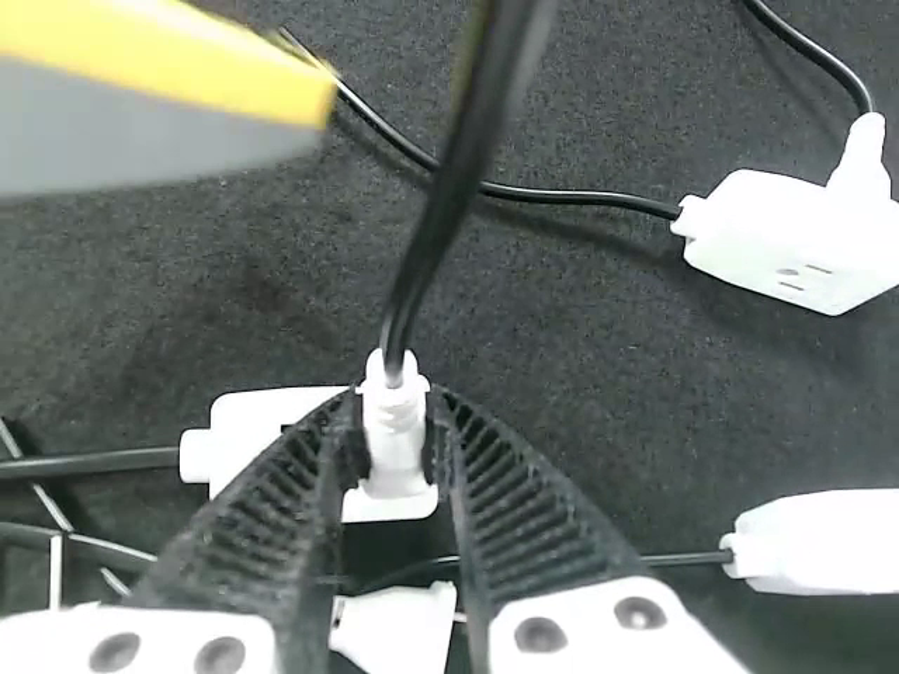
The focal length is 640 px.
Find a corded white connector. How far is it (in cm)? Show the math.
Position in the image: (791, 239)
Edges: (777, 174), (838, 313)
Span in pixels = sqrt((838 - 777)^2 + (313 - 174)^2) = 152 px
Physical span ≈ 4.1 cm
Distance = focal length * physical span / span in pixels = 640 * 4.1 / 152 = 17.3 cm
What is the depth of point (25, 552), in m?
0.14
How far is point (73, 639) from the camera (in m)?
0.07
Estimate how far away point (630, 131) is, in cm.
19.3
